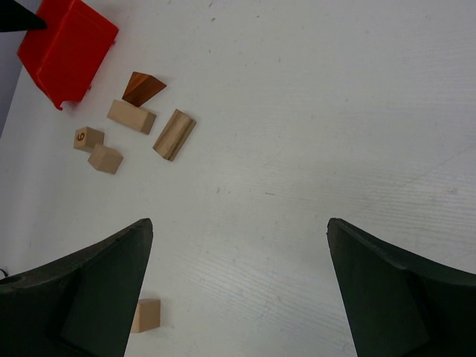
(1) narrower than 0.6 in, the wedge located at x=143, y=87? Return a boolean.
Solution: False
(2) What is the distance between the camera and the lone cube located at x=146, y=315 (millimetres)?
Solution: 314 mm
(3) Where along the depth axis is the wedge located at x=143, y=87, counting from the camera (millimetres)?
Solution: 396 mm
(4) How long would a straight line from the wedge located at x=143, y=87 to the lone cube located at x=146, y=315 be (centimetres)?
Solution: 28.7 cm
